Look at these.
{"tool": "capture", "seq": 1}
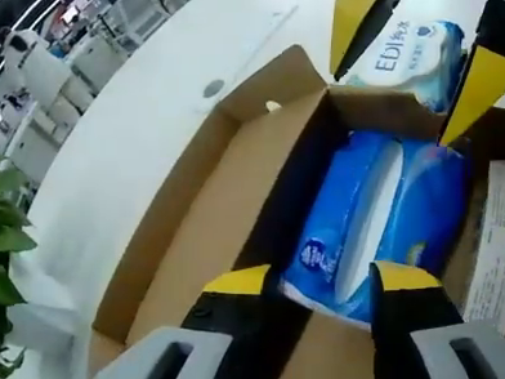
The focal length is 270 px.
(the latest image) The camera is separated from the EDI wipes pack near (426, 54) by 17.1 cm.
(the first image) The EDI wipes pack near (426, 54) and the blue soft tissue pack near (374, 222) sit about 15.0 cm from each other.
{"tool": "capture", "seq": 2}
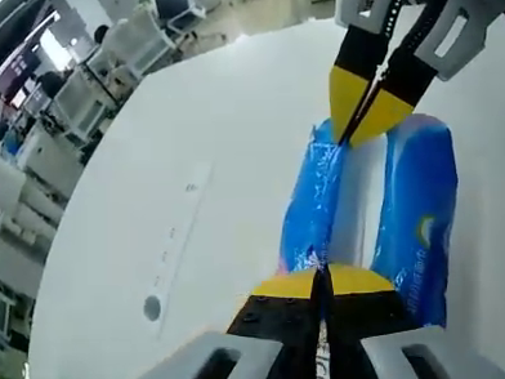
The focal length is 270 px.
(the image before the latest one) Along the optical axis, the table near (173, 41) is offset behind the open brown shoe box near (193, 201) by 35.6 cm.
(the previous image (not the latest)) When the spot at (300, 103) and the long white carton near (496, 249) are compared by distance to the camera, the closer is the long white carton near (496, 249).
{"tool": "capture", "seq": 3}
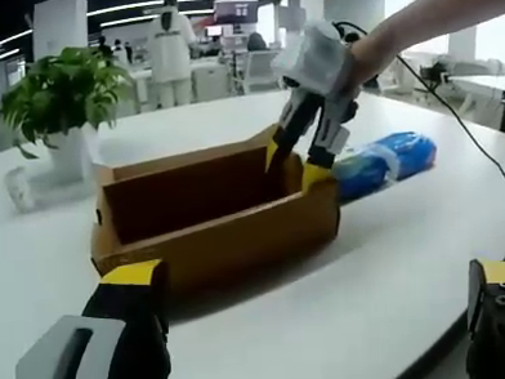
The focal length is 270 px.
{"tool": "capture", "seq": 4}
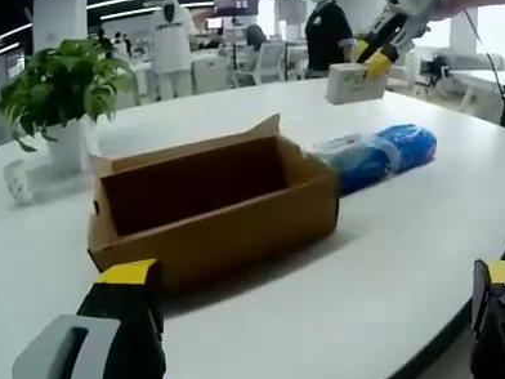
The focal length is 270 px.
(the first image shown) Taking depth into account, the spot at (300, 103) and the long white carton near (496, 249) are 16.8 cm apart.
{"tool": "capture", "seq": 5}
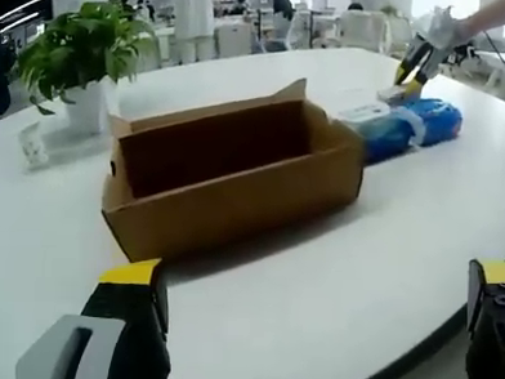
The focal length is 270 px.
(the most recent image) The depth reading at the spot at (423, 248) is 25.8 cm.
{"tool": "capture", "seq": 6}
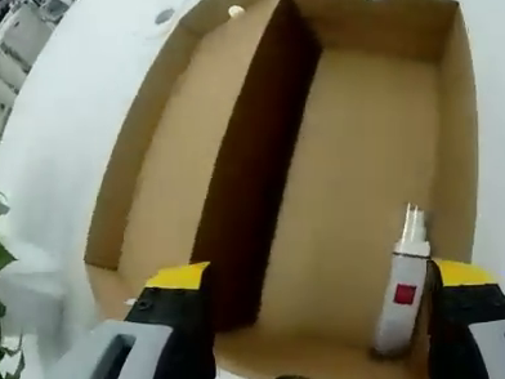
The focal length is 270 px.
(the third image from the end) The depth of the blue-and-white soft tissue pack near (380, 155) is 42.8 cm.
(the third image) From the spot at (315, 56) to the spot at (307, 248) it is 22.8 cm.
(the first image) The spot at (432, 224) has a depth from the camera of 13.2 cm.
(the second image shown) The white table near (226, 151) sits 47.0 cm from the camera.
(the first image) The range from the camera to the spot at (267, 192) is 15.9 cm.
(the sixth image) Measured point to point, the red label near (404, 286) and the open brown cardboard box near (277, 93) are 18.0 cm apart.
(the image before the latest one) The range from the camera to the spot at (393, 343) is 18.7 cm.
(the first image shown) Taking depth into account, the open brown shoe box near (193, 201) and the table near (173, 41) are 56.0 cm apart.
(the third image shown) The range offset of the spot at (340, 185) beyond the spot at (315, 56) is 17.2 cm.
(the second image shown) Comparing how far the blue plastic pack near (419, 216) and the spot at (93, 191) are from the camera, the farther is the spot at (93, 191).
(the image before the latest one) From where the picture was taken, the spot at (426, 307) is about 20.4 cm away.
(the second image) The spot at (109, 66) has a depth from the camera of 293.1 cm.
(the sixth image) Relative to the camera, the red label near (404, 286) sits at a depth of 16.5 cm.
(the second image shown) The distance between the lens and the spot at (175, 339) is 33.3 cm.
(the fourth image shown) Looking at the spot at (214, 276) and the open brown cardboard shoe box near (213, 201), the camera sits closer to the spot at (214, 276).
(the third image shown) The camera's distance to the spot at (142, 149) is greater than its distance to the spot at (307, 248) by 37.3 cm.
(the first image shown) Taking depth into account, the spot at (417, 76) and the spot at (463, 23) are 21.9 cm apart.
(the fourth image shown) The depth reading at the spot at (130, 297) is 9.1 cm.
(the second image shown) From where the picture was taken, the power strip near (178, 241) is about 41.9 cm away.
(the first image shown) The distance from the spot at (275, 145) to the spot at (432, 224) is 11.9 cm.
